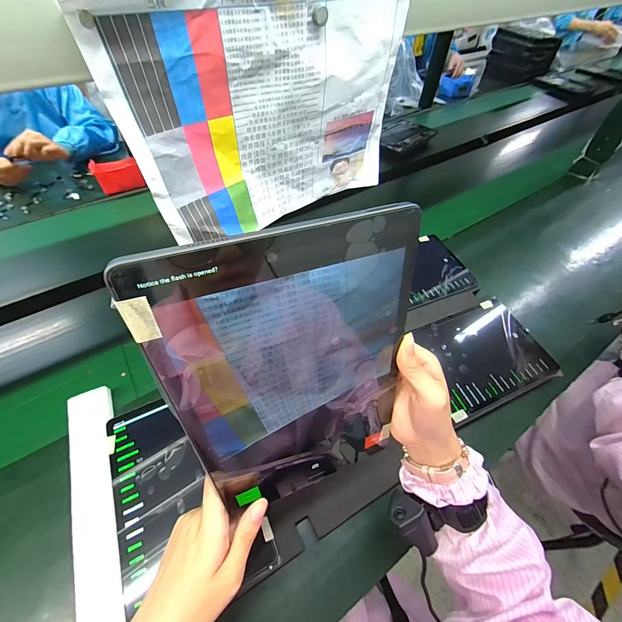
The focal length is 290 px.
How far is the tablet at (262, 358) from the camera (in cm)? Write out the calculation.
Edge pixels: (105, 282), (420, 223)
Physical size ≈ 24.3 cm
Apparent size = √((420 − 105)² + (282 − 223)²) = 320 px
Depth = focal length × physical size ÷ apparent size = 290 × 24.3 ÷ 320 = 22.0 cm
